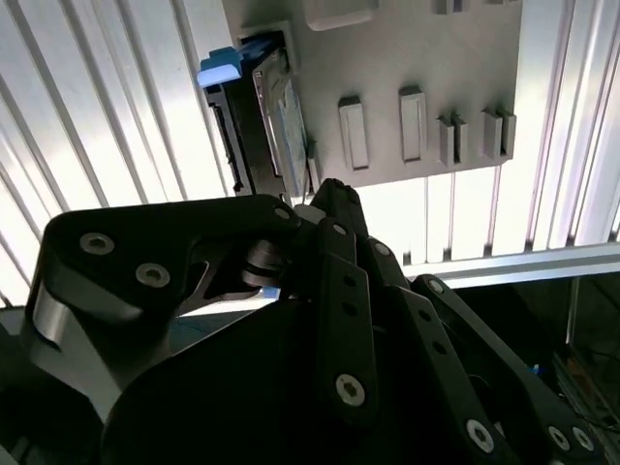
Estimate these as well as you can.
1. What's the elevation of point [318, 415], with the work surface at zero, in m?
About 0.278 m
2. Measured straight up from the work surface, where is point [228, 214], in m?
About 0.226 m
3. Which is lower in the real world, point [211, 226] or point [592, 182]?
Point [592, 182]
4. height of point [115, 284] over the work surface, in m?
About 0.263 m
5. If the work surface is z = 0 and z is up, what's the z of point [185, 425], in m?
About 0.283 m
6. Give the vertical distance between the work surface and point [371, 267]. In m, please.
About 0.220 m
